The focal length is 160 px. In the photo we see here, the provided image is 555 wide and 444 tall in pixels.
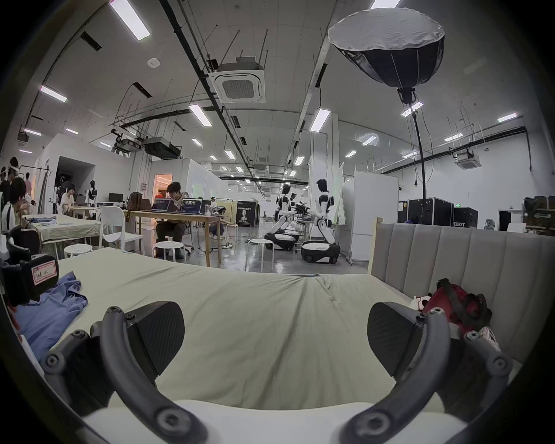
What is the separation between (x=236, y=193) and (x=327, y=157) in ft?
14.959

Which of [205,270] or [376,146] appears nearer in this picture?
[205,270]

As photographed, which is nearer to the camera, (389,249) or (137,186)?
(389,249)

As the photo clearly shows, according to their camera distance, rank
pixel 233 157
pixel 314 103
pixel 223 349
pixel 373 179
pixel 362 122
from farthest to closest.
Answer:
pixel 233 157
pixel 362 122
pixel 314 103
pixel 373 179
pixel 223 349

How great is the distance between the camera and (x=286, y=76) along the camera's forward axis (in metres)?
3.644

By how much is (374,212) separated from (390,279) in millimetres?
2447

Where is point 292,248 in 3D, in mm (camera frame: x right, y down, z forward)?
(354, 620, 3817)

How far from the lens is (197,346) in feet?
1.001

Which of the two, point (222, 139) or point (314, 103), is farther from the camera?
point (222, 139)

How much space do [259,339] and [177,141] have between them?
8.404 m

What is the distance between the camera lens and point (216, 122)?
221.95 inches

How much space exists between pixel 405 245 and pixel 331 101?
5.962 metres

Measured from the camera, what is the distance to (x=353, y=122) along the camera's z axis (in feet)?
18.048

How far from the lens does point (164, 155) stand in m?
5.597

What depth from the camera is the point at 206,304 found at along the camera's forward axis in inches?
20.33

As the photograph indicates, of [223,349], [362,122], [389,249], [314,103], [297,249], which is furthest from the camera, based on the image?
[362,122]

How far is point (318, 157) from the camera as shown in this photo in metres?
5.762

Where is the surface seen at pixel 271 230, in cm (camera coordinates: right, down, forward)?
(-13.3, 18.5, 383.3)

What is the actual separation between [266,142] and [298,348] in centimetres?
828.2

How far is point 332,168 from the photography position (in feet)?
18.463

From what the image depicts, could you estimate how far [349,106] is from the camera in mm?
4595

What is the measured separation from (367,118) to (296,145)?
3.308 m

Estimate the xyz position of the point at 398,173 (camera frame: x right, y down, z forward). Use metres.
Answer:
(5.815, -2.377, 6.332)
